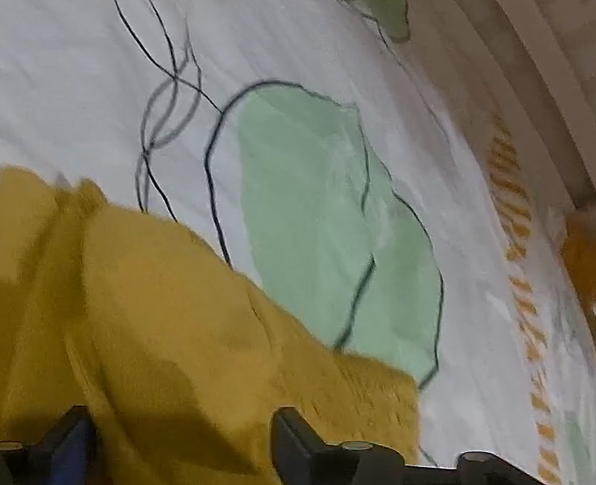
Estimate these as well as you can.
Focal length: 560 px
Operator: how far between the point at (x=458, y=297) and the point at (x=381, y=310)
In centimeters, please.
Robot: 15.8 centimeters
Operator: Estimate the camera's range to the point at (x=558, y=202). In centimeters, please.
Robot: 123.3 centimeters
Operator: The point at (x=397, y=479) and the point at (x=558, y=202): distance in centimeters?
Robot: 130.5 centimeters
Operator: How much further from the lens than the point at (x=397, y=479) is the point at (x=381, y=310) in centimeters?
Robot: 27.5 centimeters
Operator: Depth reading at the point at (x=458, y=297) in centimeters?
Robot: 49.3 centimeters
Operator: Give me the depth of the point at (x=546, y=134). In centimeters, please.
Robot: 117.4 centimeters
